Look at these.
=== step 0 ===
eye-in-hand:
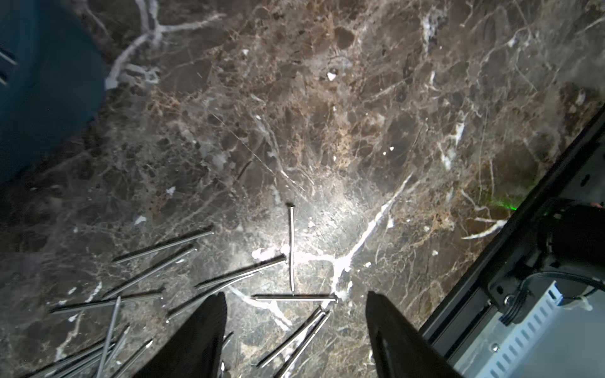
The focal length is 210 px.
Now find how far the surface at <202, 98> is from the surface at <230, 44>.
~4.2 centimetres
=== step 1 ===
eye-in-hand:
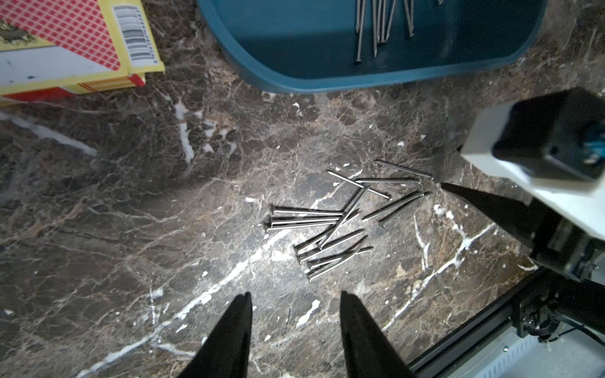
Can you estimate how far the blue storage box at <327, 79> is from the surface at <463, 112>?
~21.1 centimetres
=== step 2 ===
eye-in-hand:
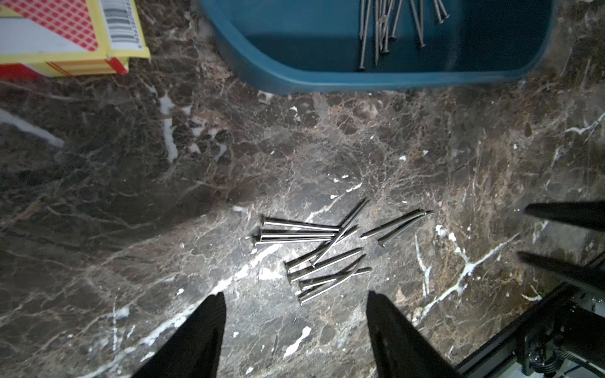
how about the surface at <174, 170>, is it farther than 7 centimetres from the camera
Yes
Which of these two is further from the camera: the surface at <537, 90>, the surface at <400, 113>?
The surface at <537, 90>
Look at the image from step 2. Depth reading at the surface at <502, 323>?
~28.8 centimetres
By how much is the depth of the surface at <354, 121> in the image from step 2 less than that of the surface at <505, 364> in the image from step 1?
15.1 centimetres
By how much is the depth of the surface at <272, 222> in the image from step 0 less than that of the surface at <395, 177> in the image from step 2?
2.7 centimetres
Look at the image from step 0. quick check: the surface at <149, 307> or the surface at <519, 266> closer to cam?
The surface at <149, 307>
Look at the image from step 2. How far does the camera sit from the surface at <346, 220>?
~18.7 centimetres
